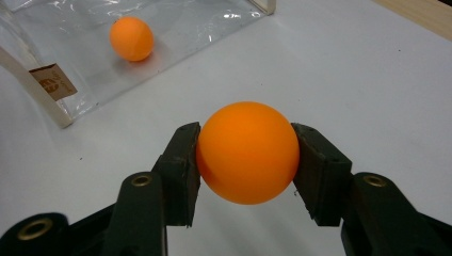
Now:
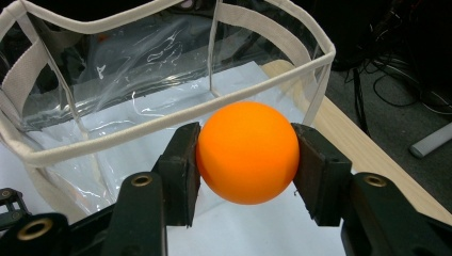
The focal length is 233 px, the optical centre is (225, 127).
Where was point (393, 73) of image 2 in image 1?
out of view
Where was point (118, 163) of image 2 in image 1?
[54, 37]
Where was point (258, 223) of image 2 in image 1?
[247, 67]
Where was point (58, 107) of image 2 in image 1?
out of view
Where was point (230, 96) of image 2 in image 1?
out of view
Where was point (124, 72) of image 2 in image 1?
out of view
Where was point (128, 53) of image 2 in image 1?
out of view
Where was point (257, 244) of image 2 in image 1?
[248, 88]
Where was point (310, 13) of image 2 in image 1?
out of view
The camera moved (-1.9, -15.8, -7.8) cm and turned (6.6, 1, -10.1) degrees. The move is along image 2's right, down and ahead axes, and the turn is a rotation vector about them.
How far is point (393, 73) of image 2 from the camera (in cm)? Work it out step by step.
Same point in image 1: out of view, so can't triangulate
Depth ≈ 153.2 cm
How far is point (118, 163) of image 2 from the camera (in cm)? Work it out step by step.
Same point in image 1: (54, 37)
Lens distortion: small
With the camera's turn undone = (54, 37) rotated by (-6.6, -1, 10.1) degrees = (71, 38)
Disparity in y = 38 - 163 = -125 px
Pixels from centre = 38 - 127 = -89 px
Depth = (focal length * move down - pixels from centre * move ahead) / disparity = (233 * (-15.8) - (-89) * (-7.8)) / (-125) = (-3681.4 - 694.2) / (-125) = -4375.6 / (-125) = 35.0 cm
